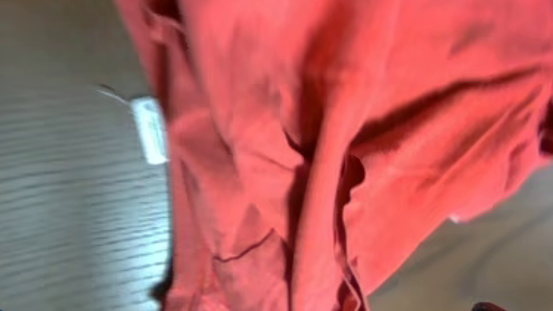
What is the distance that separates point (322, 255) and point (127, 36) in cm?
13.5

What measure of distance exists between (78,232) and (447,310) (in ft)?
0.885

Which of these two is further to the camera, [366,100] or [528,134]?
[528,134]

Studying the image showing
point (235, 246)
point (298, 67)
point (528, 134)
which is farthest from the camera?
point (528, 134)

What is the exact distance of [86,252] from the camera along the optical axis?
0.226 m

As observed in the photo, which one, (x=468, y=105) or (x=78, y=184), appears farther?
(x=468, y=105)

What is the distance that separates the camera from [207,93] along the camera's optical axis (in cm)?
17.9

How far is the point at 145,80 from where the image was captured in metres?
0.209

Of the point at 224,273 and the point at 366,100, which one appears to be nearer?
the point at 366,100

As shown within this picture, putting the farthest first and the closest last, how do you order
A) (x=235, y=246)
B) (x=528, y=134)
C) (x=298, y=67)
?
(x=528, y=134)
(x=235, y=246)
(x=298, y=67)

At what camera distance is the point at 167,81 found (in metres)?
0.198

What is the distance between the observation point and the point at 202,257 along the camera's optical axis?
0.798 feet

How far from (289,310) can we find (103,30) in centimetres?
16.2

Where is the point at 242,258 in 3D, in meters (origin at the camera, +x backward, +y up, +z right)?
(-0.231, -0.050, -0.017)

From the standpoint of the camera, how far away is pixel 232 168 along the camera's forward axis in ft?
0.673

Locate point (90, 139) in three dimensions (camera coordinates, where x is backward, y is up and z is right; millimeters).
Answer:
(-208, 7, -83)

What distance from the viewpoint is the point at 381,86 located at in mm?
222

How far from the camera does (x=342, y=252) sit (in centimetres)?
24.2

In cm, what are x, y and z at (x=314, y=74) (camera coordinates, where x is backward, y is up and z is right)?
(-20.9, 3.5, 1.6)

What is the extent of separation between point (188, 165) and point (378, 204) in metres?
0.098

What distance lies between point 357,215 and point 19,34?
170 mm

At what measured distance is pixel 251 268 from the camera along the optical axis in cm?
23.4

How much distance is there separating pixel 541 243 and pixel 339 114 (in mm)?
254
